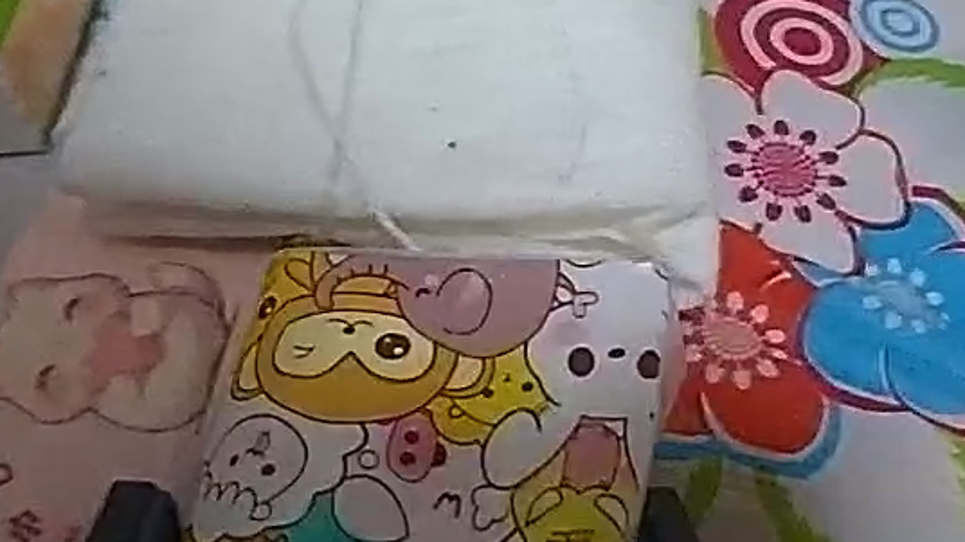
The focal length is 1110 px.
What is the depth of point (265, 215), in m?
0.140
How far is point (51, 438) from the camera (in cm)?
13.4
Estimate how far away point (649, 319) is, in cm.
11.4
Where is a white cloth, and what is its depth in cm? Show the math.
Position in the image: (296, 71)
Endpoints: (91, 50), (699, 120)
Size in the image = √((699 − 91)² + (120 − 50)²) = 612 px
Real size ≈ 8.5 cm
Distance = focal length × real size / size in the image = 1110 × 8.5 / 612 = 15.4 cm
